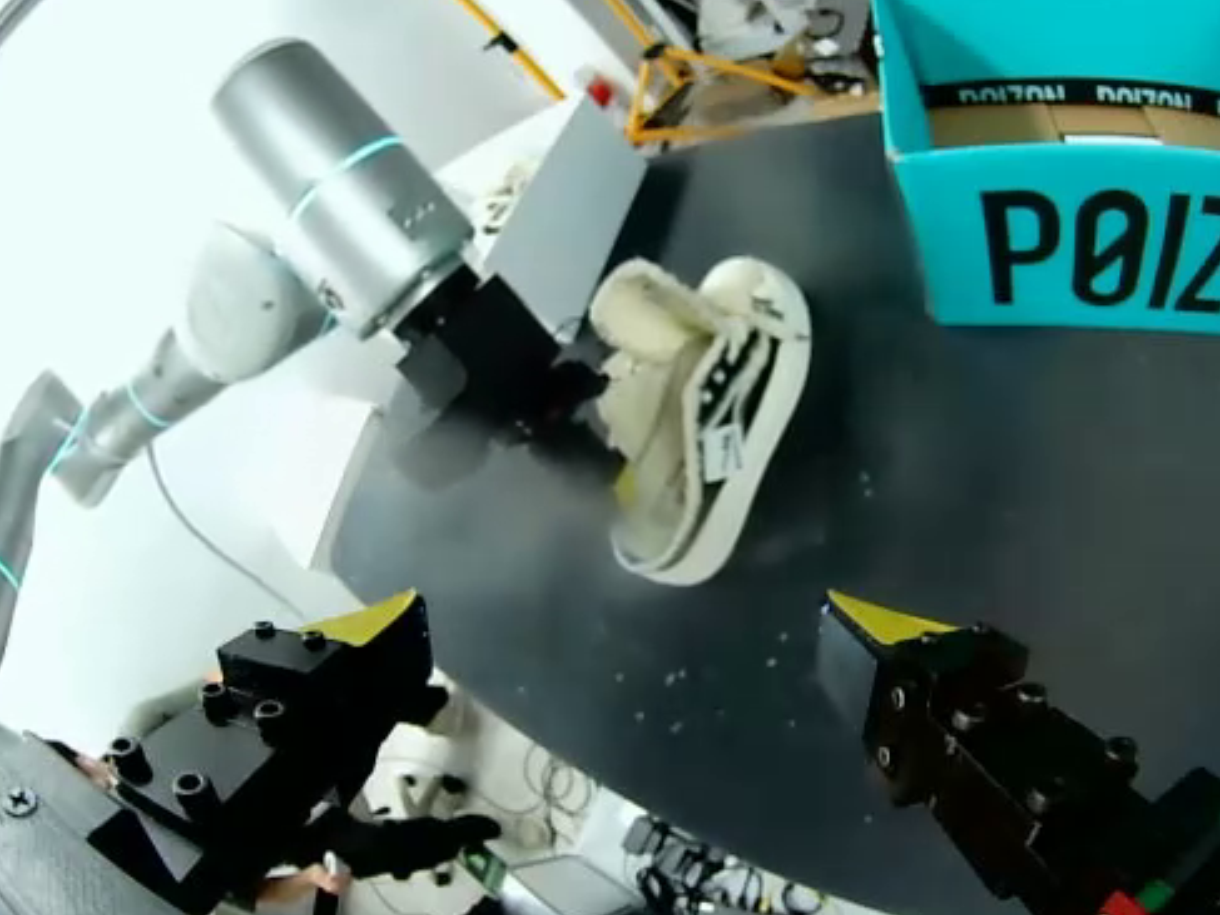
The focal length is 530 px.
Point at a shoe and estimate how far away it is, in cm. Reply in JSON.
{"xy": [705, 369], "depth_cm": 33.3}
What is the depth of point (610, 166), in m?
0.608
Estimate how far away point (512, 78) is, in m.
1.875
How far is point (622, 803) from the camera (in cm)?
91.6
